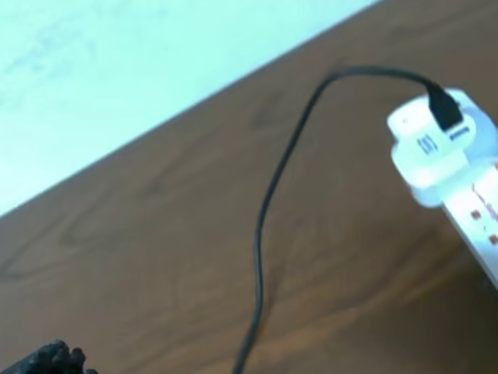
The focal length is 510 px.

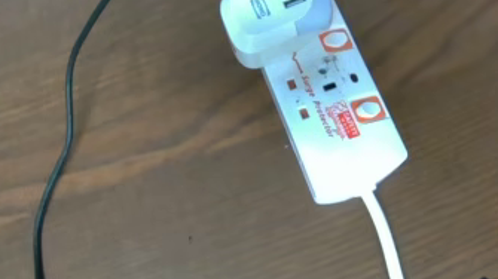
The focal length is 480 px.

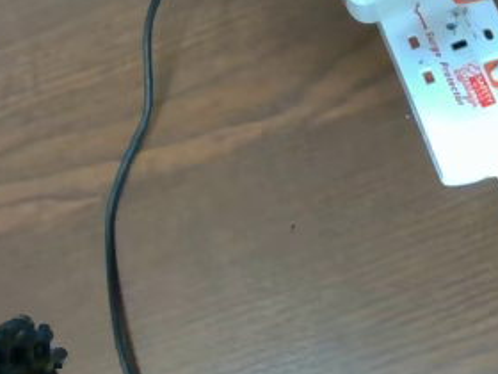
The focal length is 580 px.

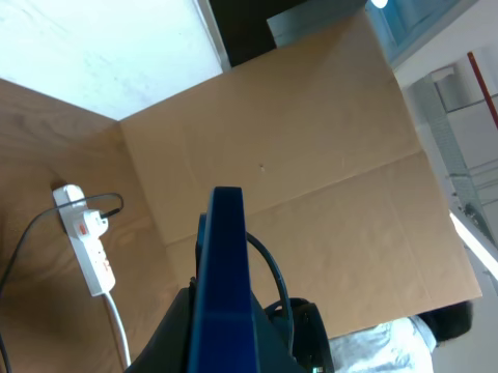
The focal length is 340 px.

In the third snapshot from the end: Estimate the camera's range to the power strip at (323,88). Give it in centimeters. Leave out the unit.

33.0

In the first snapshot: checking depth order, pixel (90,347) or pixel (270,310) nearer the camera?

pixel (270,310)

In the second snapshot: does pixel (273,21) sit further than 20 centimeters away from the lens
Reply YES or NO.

YES.

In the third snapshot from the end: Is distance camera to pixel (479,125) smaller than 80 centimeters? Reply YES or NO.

YES.

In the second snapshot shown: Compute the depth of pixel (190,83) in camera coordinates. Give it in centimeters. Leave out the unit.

36.5

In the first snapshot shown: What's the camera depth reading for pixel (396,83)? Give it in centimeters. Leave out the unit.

46.5

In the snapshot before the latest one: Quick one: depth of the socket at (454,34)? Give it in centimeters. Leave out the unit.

30.7

